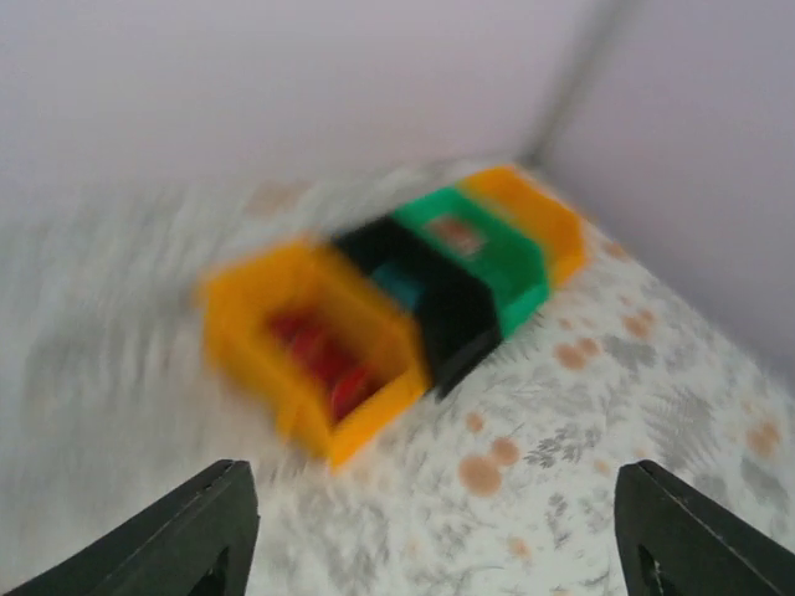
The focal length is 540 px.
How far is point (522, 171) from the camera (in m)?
0.95
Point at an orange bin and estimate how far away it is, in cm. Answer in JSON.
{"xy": [302, 278], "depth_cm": 50.2}
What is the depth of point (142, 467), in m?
0.40
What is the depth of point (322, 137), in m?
0.69
